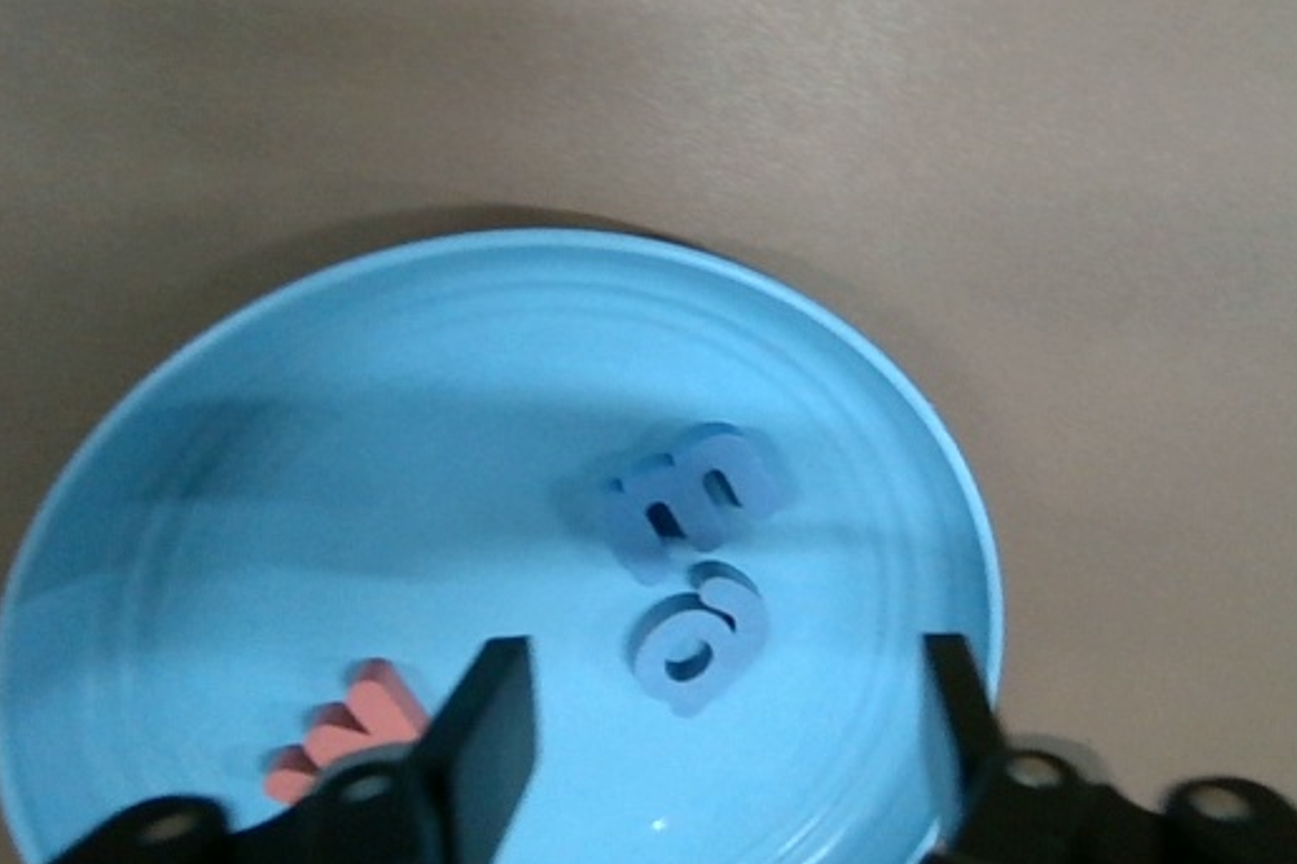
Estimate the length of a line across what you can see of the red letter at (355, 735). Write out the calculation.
Physical size ~ 3.5 cm
Endpoints: (289, 802), (405, 686)
Size in the image = sqrt((405 - 289)**2 + (802 - 686)**2) = 164 px
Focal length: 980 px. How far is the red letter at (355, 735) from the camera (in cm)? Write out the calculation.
Depth = focal length * physical size / size in the image = 980 * 3.5 / 164 = 20.9 cm
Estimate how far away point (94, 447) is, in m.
0.17
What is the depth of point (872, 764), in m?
0.24
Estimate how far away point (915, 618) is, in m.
0.23
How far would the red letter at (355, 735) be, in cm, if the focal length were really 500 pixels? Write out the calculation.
Depth = focal length * physical size / size in the image = 500 * 3.5 / 164 = 10.7 cm
